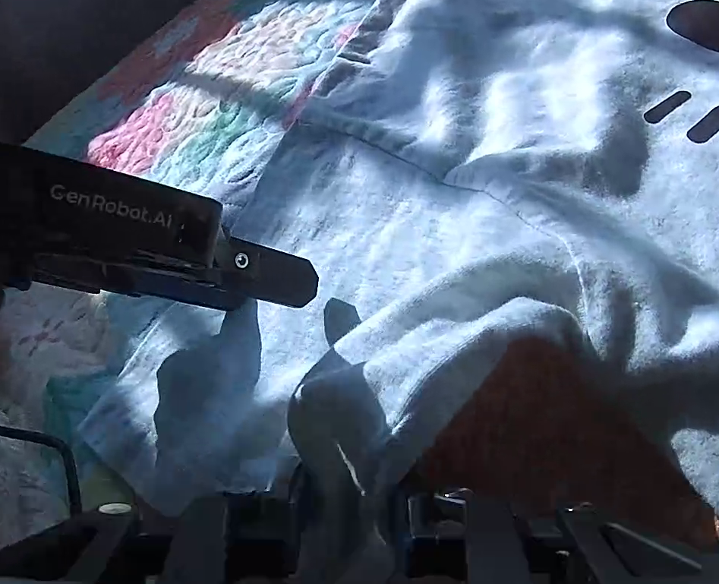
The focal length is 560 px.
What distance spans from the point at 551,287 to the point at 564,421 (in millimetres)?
42

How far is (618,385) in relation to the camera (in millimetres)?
145

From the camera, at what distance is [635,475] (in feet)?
0.46

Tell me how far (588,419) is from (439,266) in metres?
0.09

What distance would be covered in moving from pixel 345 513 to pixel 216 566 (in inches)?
2.56

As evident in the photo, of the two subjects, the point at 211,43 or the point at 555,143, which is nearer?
the point at 555,143

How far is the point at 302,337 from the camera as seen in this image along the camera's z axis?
0.22 metres

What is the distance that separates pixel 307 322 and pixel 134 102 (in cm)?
43.1

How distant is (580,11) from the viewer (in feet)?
0.87

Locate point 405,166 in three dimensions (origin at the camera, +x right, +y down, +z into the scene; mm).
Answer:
(21, -58, 259)

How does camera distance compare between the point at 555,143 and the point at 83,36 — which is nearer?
the point at 555,143

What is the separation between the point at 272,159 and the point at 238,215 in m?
0.04

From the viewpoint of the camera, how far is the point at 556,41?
259mm

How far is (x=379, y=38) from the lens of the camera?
0.33m

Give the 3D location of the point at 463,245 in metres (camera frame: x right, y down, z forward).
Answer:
(0.039, -0.018, 0.213)

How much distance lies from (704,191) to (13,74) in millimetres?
1000

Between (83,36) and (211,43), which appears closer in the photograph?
(211,43)

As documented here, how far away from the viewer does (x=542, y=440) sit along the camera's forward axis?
0.15 m

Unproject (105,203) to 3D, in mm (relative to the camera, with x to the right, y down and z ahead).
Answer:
(-65, -24, 134)

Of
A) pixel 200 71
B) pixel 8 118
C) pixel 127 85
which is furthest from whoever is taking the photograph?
pixel 8 118

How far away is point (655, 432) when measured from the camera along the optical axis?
139mm

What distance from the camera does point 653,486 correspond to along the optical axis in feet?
0.45

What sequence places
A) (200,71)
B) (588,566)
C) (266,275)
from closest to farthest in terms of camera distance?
(588,566) → (266,275) → (200,71)
